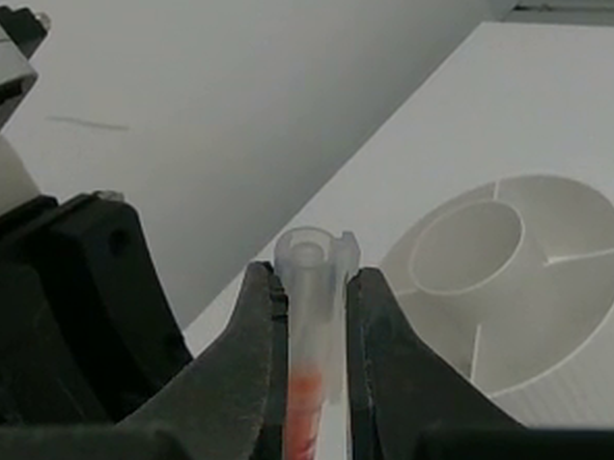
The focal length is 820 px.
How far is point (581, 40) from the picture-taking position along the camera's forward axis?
26.96 inches

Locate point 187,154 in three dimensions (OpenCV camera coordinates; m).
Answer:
(-0.110, -0.071, 0.760)

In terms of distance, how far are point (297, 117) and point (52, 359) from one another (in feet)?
2.09

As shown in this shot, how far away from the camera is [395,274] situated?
1.515 ft

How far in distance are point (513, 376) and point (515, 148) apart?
27.0cm

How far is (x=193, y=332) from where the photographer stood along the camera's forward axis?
0.70 m

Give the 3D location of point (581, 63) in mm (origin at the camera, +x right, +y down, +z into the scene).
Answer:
(229, -139, 662)

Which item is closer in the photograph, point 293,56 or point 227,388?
point 227,388

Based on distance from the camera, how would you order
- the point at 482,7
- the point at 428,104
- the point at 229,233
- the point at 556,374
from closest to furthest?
the point at 556,374
the point at 428,104
the point at 229,233
the point at 482,7

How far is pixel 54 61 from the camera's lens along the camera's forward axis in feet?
2.23

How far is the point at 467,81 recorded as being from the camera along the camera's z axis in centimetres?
73.9

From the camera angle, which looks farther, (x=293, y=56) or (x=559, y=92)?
(x=293, y=56)

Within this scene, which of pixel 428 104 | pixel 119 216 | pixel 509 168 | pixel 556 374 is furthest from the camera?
pixel 428 104

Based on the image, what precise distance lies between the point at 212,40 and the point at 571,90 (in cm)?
32.2

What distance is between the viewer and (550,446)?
0.04 metres

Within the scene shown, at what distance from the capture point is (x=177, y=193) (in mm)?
765

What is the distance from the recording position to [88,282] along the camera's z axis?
0.21 metres

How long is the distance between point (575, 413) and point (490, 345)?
0.05 m

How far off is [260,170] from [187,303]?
146 millimetres

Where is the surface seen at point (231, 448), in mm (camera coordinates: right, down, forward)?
(-7, 19, 74)

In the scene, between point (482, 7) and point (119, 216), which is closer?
point (119, 216)

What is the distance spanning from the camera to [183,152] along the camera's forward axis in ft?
2.49

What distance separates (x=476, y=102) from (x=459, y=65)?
79mm
